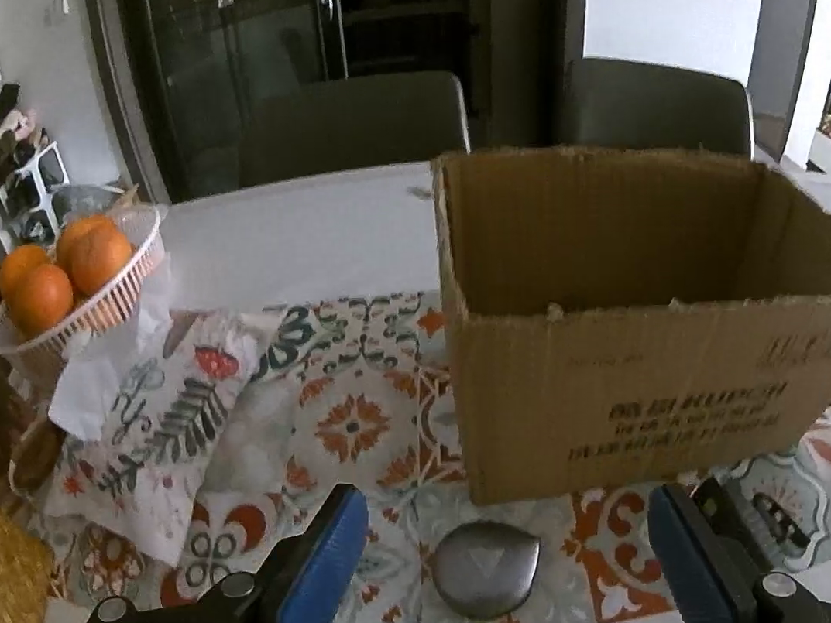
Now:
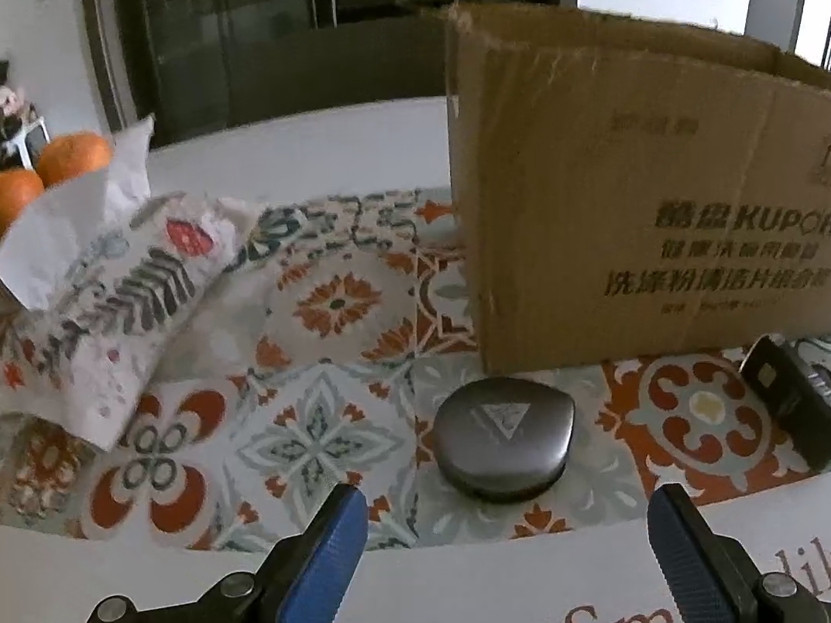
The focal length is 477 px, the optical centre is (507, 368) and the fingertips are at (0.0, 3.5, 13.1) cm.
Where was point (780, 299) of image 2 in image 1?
[731, 438]
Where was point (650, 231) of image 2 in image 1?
[604, 422]
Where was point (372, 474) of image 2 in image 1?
[387, 587]
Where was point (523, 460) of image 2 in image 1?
[498, 590]
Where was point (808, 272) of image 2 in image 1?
[757, 420]
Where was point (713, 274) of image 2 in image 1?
[664, 436]
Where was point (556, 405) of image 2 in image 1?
[525, 547]
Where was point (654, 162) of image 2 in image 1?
[605, 384]
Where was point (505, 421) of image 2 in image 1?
[485, 564]
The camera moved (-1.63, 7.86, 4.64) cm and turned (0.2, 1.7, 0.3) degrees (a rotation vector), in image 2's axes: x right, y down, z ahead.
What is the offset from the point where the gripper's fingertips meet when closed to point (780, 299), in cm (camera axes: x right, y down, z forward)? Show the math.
In image 1: (731, 438)
Lens distortion: too large to triangulate
Estimated depth ≈ 21.6 cm
Right of the camera ≈ 14.1 cm
Down from the camera ≈ -3.6 cm
Offset = (right, down, depth) − fingertips = (14.1, -3.6, 21.6) − (0.0, 3.5, 13.1) = (14.1, -7.1, 8.5) cm
Between the fingers? no
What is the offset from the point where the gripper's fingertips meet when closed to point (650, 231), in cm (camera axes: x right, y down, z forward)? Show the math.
In image 1: (604, 422)
Lens distortion: small
Corrected for the turn = (604, 422) rotated by (-0.2, -1.7, -0.3) degrees = (590, 423)
Shift in y = 423 − 231 = 192 px
Pixels from centre = 423 − 368 = 55 px
Depth = (focal length × move down − pixels from centre × move ahead) ÷ shift = (477 × 7.86 − 55 × 4.64) ÷ 192 = (3749.22 − 255.2) ÷ 192 = 3494.02 ÷ 192 = 18.2 cm
Right of the camera ≈ 5.8 cm
Down from the camera ≈ -5.6 cm
Offset = (right, down, depth) − fingertips = (5.8, -5.6, 18.2) − (0.0, 3.5, 13.1) = (5.8, -9.1, 5.1) cm
Between the fingers? no
